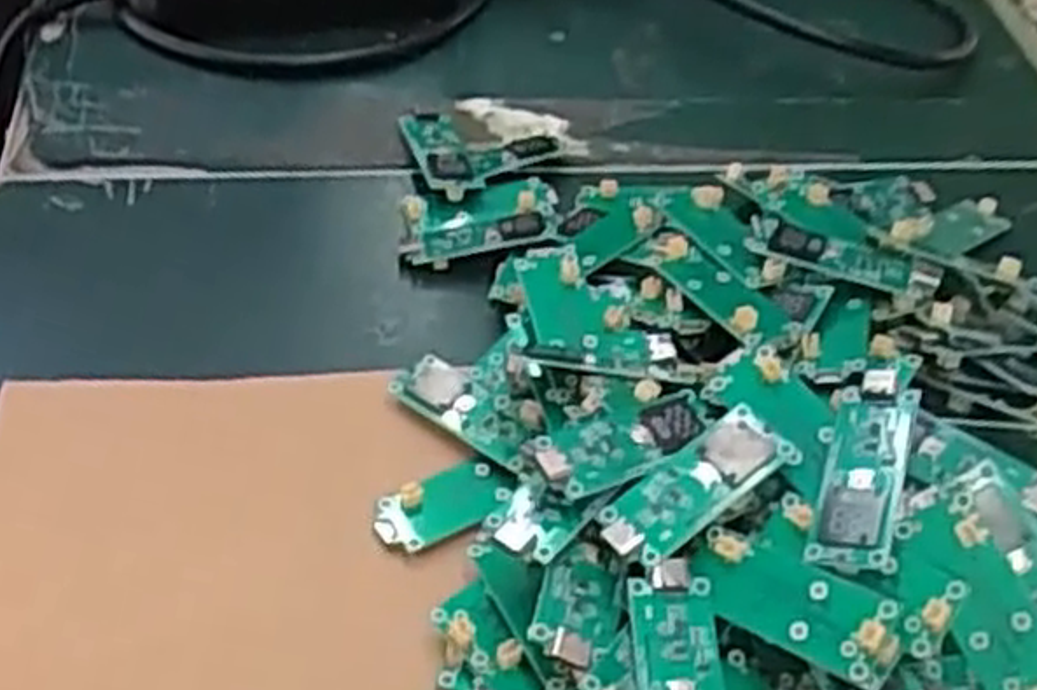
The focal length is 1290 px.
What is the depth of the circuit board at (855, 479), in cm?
30.3
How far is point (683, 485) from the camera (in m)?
0.30
